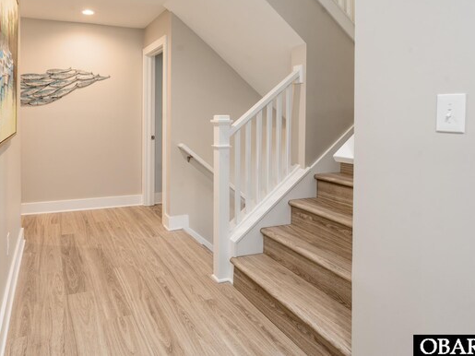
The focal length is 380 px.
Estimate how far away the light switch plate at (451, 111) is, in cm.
114.2
